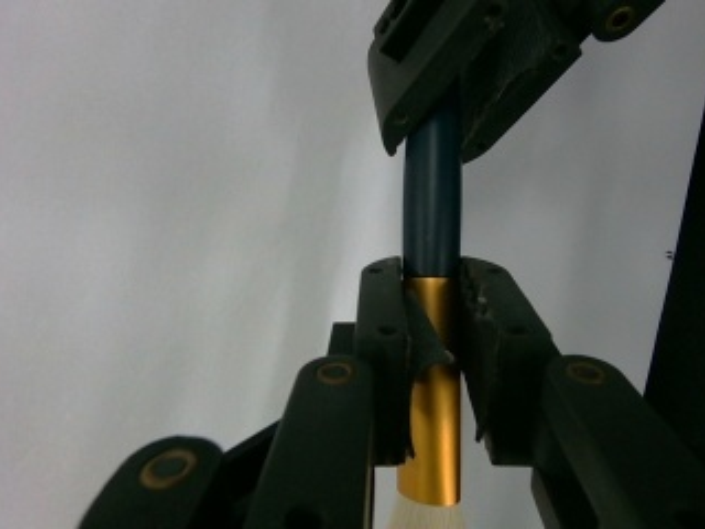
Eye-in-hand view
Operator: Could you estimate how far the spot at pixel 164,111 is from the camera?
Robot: The distance between the lens and the spot at pixel 164,111 is 15.6 cm.
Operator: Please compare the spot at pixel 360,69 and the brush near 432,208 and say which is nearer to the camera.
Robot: Out of the spot at pixel 360,69 and the brush near 432,208, closest to the camera is the brush near 432,208.
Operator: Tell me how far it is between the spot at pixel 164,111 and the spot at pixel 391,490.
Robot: The estimated distance from the spot at pixel 391,490 to the spot at pixel 164,111 is 14.1 cm.
